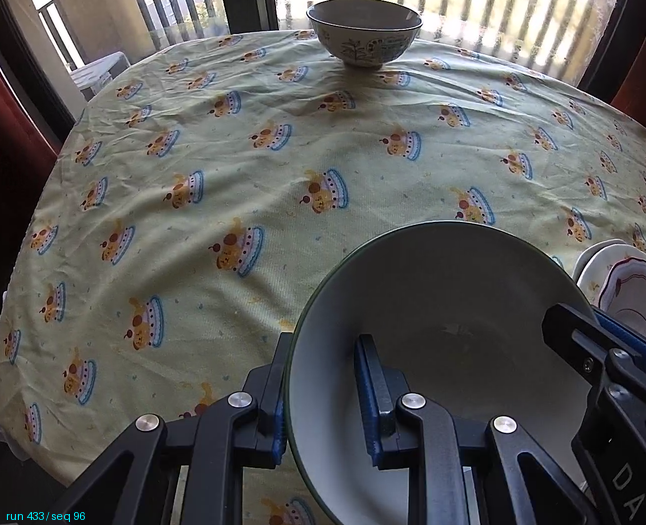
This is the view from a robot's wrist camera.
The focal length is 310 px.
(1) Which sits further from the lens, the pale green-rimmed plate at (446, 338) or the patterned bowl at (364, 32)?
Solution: the patterned bowl
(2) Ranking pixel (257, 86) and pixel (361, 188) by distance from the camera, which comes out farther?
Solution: pixel (257, 86)
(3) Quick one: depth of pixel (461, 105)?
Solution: 27.4 centimeters
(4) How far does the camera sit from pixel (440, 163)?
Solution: 23.9 centimeters
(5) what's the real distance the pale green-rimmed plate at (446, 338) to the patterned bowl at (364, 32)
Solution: 27.0 centimeters
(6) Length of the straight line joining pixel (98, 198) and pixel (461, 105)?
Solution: 38.7 centimeters
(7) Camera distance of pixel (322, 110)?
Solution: 26.9 centimeters
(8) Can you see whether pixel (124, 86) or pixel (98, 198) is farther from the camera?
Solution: pixel (124, 86)
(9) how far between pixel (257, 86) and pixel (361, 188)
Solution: 18.1 centimeters
